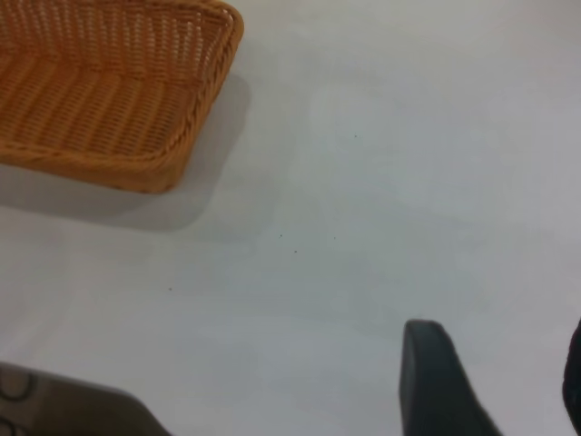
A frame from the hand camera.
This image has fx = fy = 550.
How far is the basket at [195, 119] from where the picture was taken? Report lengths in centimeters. roughly 45.1 cm
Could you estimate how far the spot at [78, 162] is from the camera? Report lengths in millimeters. roughly 416 mm
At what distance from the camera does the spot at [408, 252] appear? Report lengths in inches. roughly 18.8 in
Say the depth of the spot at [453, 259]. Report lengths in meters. roughly 0.475 m
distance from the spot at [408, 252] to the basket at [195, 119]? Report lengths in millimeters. roughly 212 mm
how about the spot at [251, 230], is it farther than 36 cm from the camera yes
